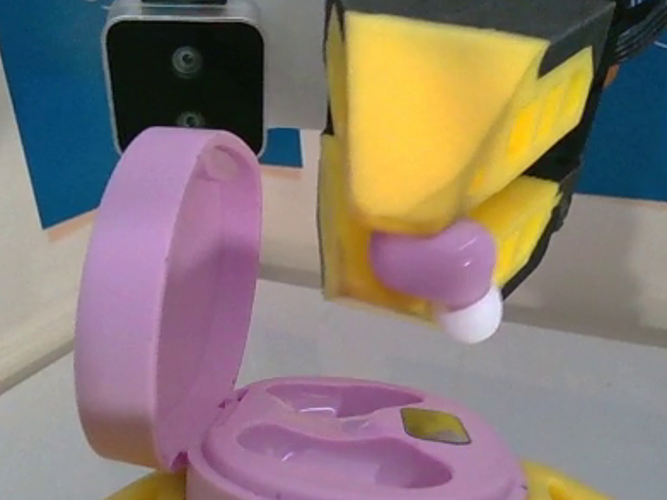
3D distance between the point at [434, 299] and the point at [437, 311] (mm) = 4
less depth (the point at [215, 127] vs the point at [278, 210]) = point at [215, 127]
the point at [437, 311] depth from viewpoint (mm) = 113
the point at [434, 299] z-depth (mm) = 110
